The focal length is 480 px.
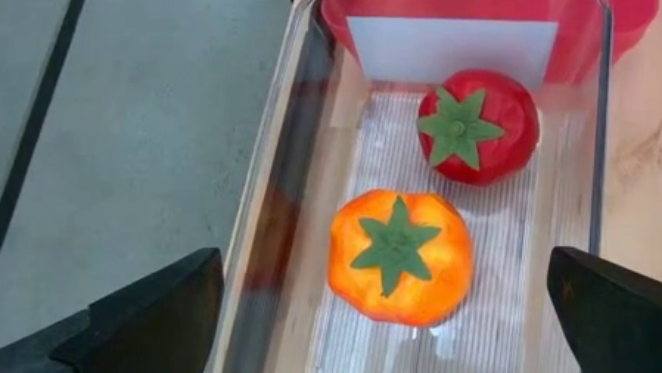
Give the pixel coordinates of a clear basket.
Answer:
(295, 215)

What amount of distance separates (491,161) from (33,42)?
1.957 metres

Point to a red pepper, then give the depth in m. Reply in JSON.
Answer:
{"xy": [478, 127], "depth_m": 0.247}

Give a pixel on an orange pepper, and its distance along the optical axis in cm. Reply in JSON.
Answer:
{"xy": [400, 257], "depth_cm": 24.1}

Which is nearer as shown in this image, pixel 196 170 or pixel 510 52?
pixel 510 52

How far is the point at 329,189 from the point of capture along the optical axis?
332mm

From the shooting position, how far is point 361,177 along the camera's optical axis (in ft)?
1.073

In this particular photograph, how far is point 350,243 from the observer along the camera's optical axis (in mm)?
250

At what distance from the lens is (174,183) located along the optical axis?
4.544 feet

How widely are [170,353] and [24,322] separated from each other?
63.99 inches

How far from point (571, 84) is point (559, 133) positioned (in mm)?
35

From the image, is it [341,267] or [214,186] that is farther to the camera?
[214,186]

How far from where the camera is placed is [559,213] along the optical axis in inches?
11.23

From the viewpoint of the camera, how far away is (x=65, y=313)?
53.99 inches

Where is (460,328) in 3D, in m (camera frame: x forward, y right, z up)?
(0.282, 0.078, -0.085)

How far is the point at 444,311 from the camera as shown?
24.6cm

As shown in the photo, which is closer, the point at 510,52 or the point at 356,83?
the point at 510,52

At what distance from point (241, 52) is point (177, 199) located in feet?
1.580

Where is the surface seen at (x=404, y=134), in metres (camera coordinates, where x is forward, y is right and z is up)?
(0.327, 0.051, 0.035)

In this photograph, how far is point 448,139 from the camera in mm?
256
